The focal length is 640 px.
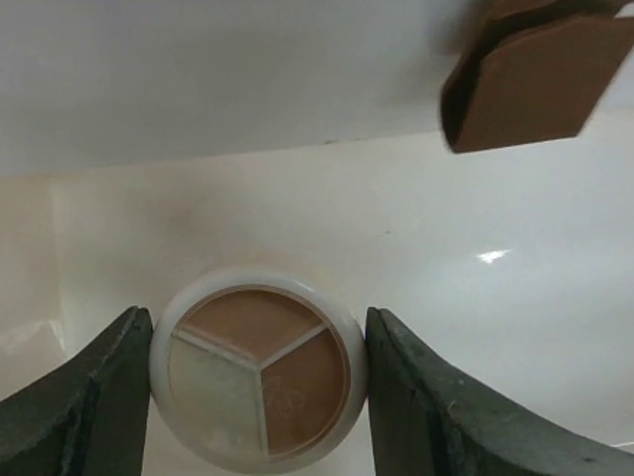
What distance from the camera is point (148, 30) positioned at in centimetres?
8.1

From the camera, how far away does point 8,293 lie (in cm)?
15.9

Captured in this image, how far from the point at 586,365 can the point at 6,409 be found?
18.0 centimetres

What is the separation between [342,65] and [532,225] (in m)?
0.136

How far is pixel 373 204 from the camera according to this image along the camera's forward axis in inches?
8.40

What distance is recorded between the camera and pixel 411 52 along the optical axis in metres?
0.097

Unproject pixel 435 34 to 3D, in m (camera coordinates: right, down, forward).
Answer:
(0.017, -0.029, 0.092)

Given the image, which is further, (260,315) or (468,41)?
(260,315)

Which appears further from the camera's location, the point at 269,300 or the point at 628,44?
the point at 269,300

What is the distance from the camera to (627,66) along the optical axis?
0.379 ft

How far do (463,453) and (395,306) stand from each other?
0.453 feet

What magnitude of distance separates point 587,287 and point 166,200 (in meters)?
0.141

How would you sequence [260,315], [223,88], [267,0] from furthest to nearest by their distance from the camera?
[260,315] → [223,88] → [267,0]

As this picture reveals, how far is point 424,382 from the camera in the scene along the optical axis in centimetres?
9.7

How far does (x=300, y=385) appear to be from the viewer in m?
0.136

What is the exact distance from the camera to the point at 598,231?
0.708 feet

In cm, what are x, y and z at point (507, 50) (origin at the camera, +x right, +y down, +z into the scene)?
(2.5, -2.5, 8.5)

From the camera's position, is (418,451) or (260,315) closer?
(418,451)

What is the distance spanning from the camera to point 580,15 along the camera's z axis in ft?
0.273

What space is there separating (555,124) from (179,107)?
0.061 m

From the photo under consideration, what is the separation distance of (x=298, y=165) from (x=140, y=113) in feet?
0.359

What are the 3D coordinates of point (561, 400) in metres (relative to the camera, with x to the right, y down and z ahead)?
(0.076, 0.051, 0.207)

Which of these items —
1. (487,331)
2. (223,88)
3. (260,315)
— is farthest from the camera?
(487,331)
